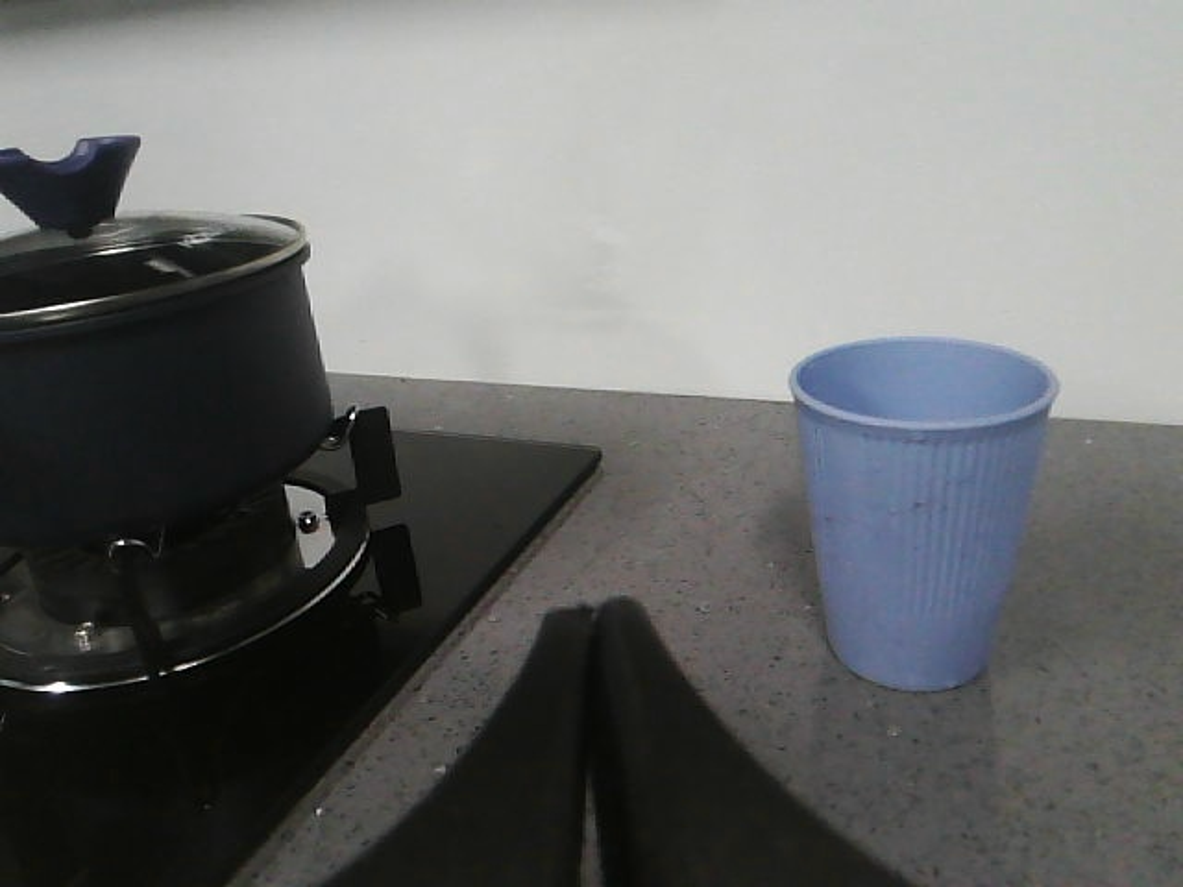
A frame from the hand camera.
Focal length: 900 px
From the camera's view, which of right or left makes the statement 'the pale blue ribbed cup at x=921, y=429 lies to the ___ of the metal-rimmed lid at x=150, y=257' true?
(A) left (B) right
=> B
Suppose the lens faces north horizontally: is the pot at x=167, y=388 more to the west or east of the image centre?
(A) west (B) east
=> A
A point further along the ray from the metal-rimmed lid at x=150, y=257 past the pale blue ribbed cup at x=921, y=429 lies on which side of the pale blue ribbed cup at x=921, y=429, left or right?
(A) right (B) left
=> A
